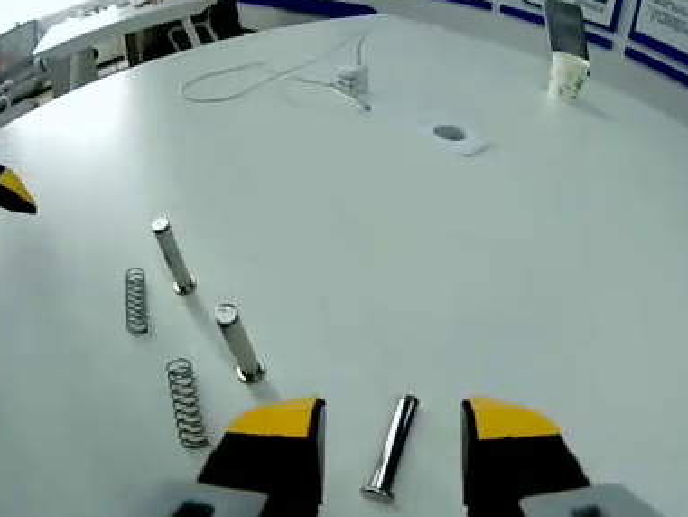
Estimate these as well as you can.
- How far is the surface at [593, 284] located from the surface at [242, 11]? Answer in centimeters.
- Estimated: 472.6 cm.
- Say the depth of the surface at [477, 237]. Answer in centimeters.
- Its depth is about 29.0 cm.
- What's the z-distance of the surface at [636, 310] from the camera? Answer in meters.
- Looks like 0.228 m.
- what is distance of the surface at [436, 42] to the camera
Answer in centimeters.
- The camera is 77.1 cm from the surface at [436, 42].
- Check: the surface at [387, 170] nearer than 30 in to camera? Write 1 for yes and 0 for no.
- 1
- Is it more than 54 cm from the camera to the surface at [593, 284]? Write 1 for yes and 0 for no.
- 0
